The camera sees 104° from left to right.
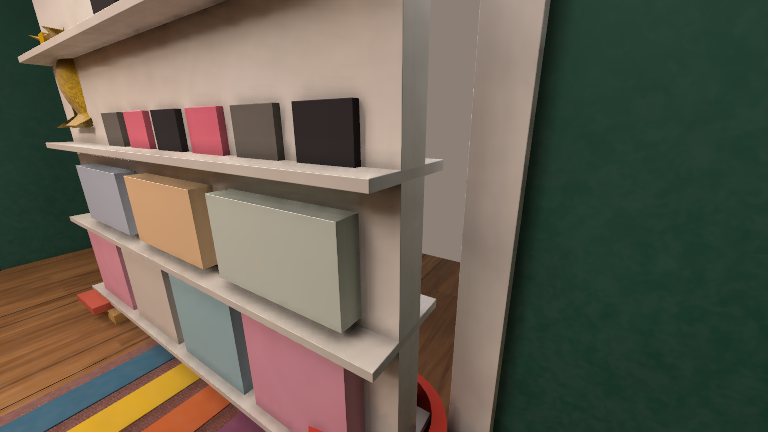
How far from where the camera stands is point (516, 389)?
838mm

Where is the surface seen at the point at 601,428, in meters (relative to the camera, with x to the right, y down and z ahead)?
(0.532, 0.520, 0.739)

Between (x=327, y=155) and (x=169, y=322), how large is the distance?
1112 millimetres

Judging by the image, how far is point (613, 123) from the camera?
583 mm

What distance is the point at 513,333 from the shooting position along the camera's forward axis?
31.56 inches

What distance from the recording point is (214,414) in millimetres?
1017

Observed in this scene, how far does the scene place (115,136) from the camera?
116.5cm

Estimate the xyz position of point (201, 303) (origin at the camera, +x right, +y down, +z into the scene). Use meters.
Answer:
(-0.600, 0.288, 0.995)

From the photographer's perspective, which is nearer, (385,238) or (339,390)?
(385,238)

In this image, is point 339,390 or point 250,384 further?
point 250,384

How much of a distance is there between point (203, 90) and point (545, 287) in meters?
1.012

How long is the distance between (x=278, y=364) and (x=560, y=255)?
30.18 inches

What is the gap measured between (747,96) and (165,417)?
1.654m

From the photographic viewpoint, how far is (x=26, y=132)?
2081 mm

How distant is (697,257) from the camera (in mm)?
565

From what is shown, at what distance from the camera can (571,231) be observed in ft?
2.191

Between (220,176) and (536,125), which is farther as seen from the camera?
(220,176)

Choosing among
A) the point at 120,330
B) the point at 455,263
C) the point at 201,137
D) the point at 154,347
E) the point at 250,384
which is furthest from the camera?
the point at 455,263

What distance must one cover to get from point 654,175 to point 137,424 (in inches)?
62.23

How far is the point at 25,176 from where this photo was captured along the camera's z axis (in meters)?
2.108

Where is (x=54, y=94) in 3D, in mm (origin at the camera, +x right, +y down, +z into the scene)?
(-2357, -869, 2162)

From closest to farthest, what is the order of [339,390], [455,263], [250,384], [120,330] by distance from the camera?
1. [339,390]
2. [250,384]
3. [120,330]
4. [455,263]

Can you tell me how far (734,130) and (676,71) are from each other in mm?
133
